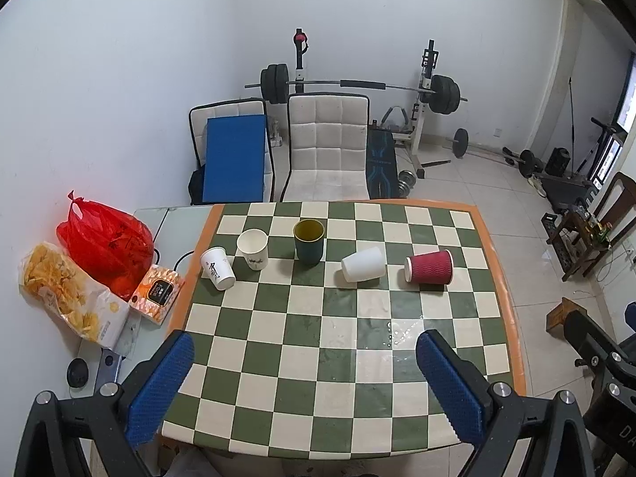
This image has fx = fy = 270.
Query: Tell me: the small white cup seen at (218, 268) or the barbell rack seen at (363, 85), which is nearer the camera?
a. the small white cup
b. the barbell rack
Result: a
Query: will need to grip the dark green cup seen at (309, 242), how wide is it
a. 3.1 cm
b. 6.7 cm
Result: b
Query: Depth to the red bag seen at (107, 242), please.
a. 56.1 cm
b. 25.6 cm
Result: a
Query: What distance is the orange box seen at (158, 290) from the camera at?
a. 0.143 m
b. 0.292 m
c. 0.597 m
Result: c
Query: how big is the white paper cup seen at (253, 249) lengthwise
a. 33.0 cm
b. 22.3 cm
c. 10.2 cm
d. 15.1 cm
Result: c
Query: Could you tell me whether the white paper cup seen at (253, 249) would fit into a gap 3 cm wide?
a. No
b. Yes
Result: a
